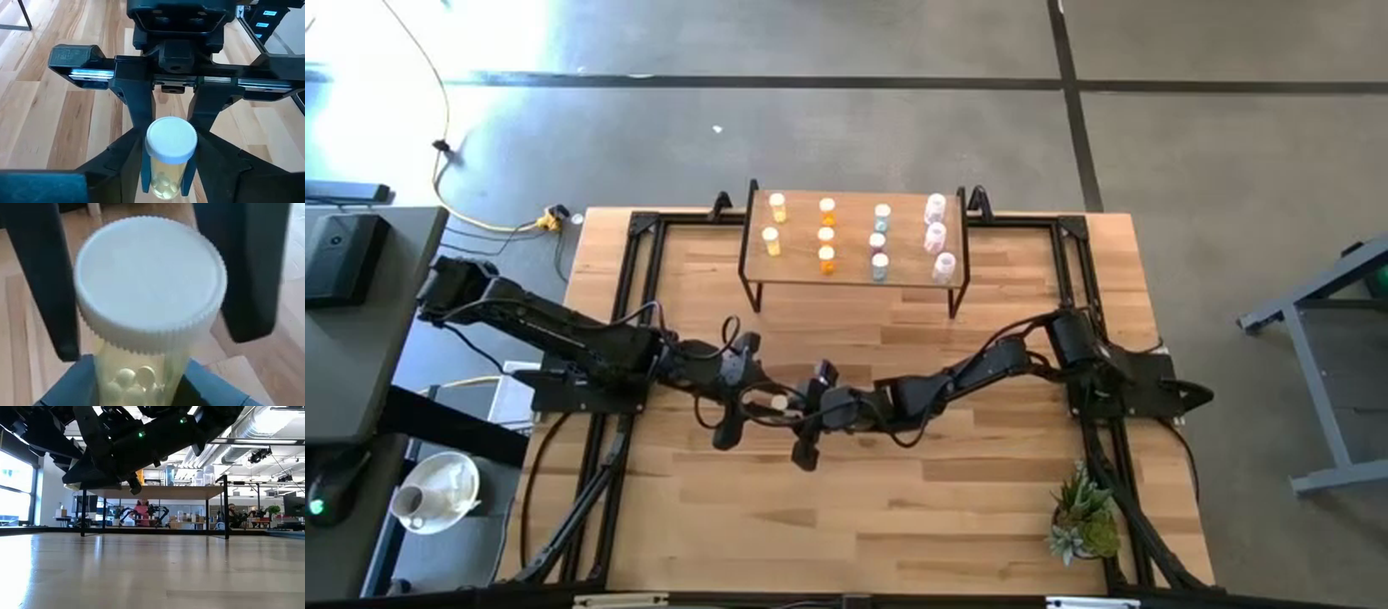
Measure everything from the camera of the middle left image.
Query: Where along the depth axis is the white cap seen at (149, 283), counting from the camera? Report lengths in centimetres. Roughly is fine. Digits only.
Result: 6
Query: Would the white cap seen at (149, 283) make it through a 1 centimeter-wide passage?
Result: Nope.
